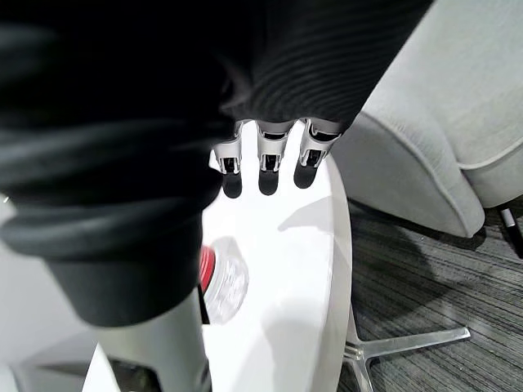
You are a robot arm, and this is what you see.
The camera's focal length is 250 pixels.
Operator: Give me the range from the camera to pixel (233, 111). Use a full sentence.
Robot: The depth at pixel (233, 111) is 7.2 centimetres.
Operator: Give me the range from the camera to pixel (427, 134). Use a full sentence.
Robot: The depth at pixel (427, 134) is 32.3 centimetres.
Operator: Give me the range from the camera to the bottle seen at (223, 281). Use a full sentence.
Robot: The depth at the bottle seen at (223, 281) is 23.3 centimetres.
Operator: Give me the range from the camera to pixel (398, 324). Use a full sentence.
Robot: The depth at pixel (398, 324) is 60.9 centimetres.
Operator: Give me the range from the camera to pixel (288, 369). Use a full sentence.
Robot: The depth at pixel (288, 369) is 14.9 centimetres.
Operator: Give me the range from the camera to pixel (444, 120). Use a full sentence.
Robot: The depth at pixel (444, 120) is 33.3 centimetres.
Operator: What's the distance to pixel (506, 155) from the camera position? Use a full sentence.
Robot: Pixel (506, 155) appears at a camera distance of 31.7 centimetres.
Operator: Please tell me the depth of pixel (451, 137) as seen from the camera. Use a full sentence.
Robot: The distance from the camera to pixel (451, 137) is 33.1 centimetres.
